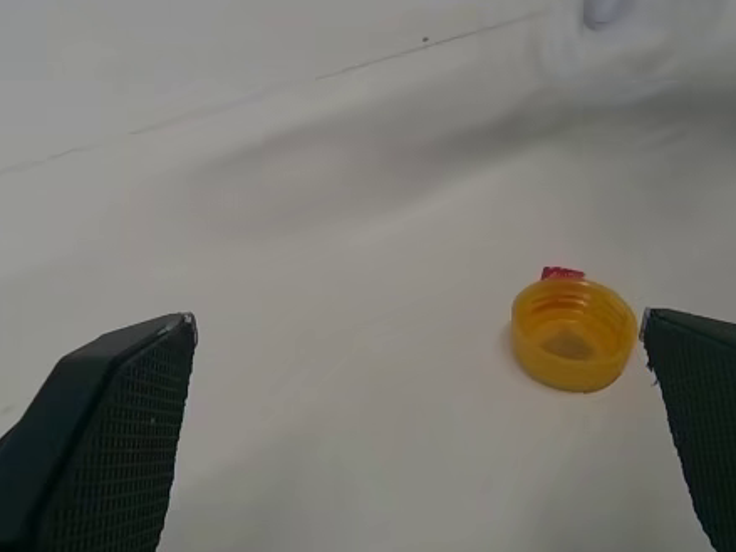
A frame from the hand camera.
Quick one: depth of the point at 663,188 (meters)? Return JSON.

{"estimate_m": 0.246}

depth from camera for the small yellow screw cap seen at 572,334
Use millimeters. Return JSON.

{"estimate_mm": 187}

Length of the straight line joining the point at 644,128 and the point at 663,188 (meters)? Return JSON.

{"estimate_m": 0.046}

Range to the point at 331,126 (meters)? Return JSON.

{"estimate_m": 0.289}

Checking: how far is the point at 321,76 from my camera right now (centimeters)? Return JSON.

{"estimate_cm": 33.3}

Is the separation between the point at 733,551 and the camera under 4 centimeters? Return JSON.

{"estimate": false}

